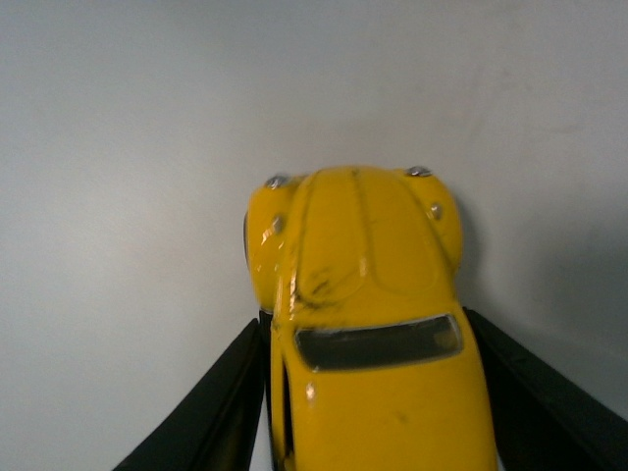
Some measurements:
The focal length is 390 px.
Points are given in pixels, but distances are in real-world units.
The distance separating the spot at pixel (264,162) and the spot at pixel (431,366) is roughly 3 inches.
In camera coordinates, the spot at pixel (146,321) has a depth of 4 inches.
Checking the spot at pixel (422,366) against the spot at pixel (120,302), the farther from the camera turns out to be the spot at pixel (120,302).
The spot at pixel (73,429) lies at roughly 4 inches from the camera.
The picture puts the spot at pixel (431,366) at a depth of 3 inches.
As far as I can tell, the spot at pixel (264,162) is 4 inches from the camera.
